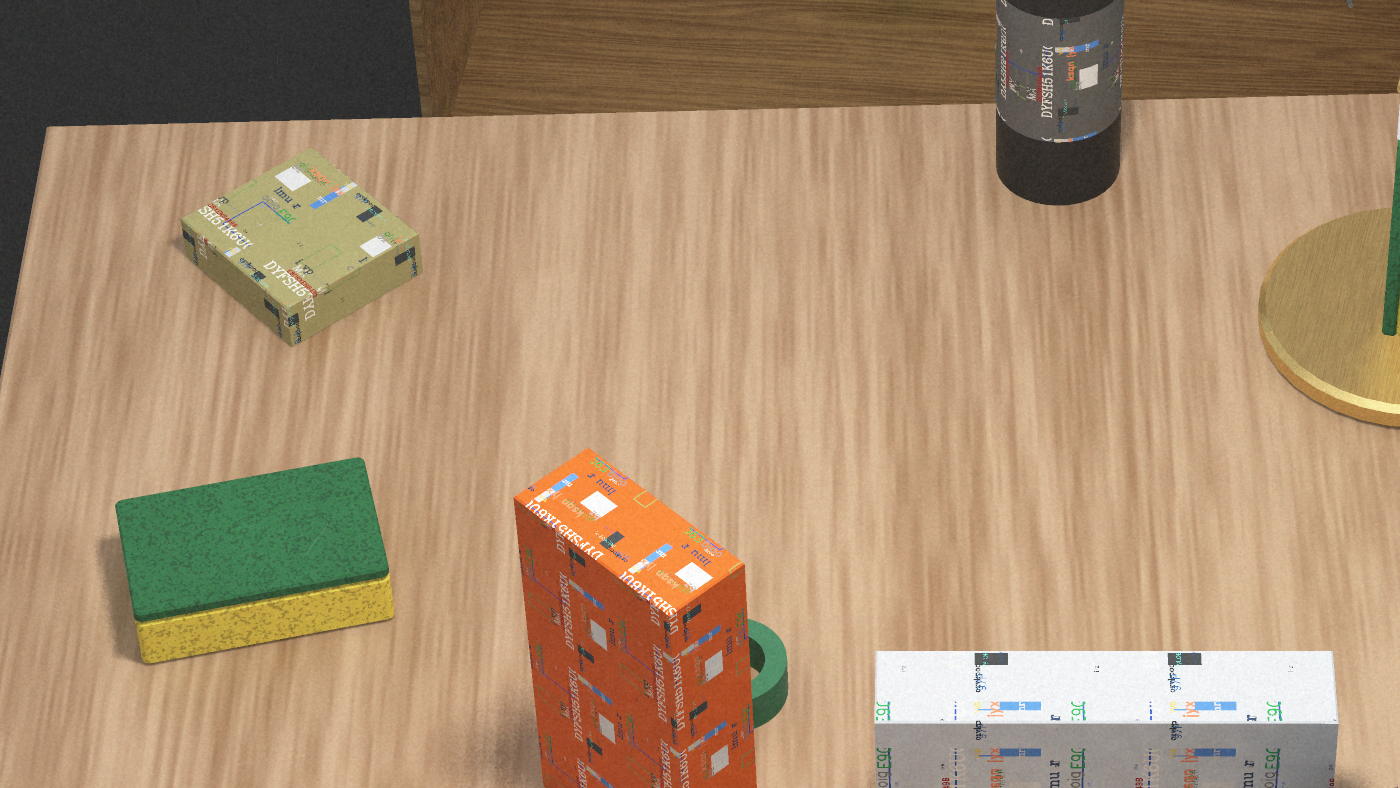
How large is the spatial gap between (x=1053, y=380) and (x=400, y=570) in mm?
316

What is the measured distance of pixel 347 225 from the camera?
2.13 meters

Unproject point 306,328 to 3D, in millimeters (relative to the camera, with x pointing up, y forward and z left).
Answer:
(31, 2104, 185)

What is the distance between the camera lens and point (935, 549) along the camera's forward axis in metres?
1.99

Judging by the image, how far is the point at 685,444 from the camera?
80.56 inches

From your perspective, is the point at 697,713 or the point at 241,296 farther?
the point at 241,296

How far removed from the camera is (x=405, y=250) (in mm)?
2122

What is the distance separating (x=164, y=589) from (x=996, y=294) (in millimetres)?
427

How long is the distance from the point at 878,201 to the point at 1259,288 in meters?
0.19

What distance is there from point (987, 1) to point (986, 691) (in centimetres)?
148.2

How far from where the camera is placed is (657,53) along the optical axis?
3209 millimetres

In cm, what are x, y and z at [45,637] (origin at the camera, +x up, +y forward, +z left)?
(-10.7, 197.6, 28.9)

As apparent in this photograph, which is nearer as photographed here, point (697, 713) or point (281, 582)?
point (697, 713)

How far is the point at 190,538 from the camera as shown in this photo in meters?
1.97

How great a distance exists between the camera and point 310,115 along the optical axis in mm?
3610

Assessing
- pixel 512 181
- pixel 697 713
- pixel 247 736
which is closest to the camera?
pixel 697 713

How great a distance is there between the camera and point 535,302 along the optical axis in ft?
6.96
